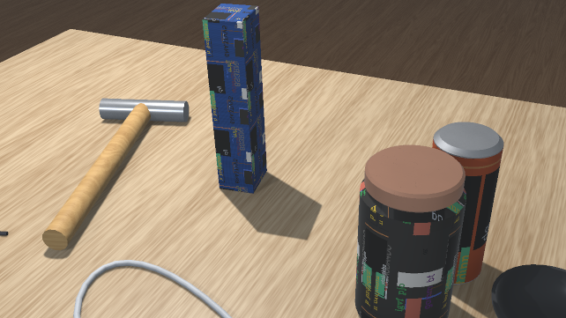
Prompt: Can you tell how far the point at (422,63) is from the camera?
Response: 252.2 cm

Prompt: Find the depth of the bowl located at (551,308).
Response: 51.7 cm

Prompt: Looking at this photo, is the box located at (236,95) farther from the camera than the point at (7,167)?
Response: no

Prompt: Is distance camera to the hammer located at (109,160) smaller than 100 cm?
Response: yes

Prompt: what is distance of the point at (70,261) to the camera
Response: 59.3 cm

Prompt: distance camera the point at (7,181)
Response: 71.3 cm

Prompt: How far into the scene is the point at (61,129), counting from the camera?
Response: 81.6 cm

